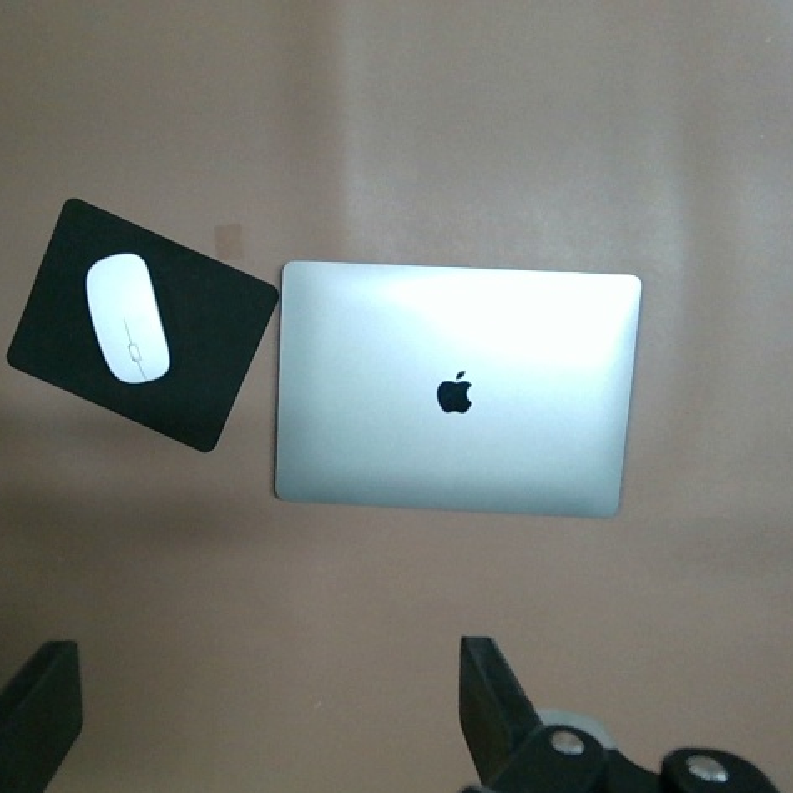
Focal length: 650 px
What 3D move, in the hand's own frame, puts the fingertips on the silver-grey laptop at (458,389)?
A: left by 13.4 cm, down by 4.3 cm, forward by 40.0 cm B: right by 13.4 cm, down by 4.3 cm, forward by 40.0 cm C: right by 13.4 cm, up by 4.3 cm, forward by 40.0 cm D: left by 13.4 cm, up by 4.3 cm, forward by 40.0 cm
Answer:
C
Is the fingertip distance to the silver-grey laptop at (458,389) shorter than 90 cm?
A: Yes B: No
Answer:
A
